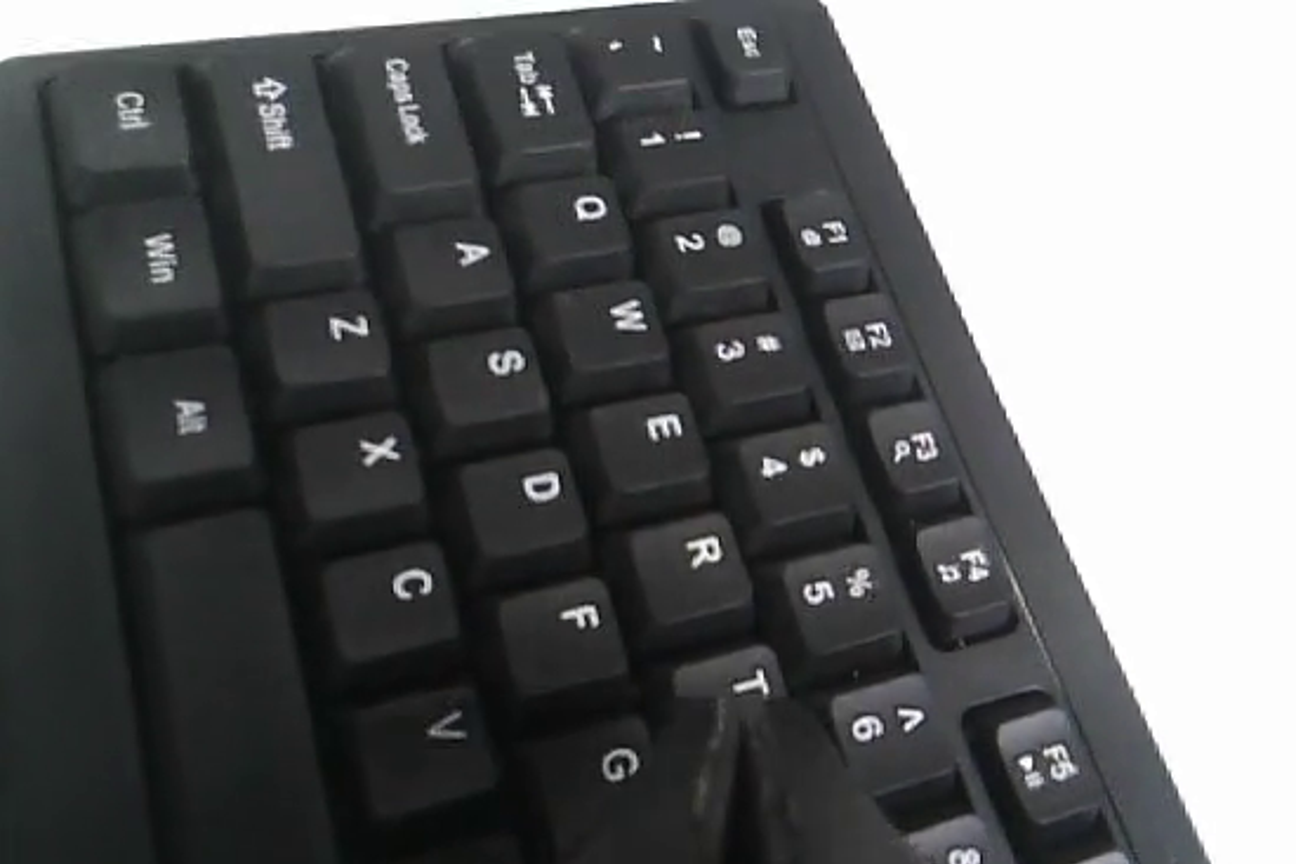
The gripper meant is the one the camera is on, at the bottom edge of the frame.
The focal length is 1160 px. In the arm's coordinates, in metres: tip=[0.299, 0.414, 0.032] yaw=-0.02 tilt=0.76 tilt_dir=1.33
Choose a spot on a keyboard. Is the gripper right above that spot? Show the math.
Keyboard: at (472, 394)
Spot straight below the gripper: (694, 862)
Error right in the picture ~ -0.032 m
Error up in the picture ~ 0.060 m
Picture right, in the arm's axes = (cos(yaw), sin(yaw)) = (cos(-0.02), sin(-0.02)) = (1.000, -0.020)
Picture up, in the arm's axes = (-sin(yaw), cos(yaw)) = (0.020, 1.000)
Move = error right * picture right + error up * picture up = -0.032 * (1.000, -0.020) + 0.060 * (0.020, 1.000) = (-0.031, 0.061) m
Goal = tip + move = (0.299, 0.414) + (-0.031, 0.061) = (0.268, 0.475) m
Length of the move = sqrt((-0.031)**2 + 0.061**2) = 0.068 m
Lined up (within 0.02 m)? 0.068 >= 0.02, so no
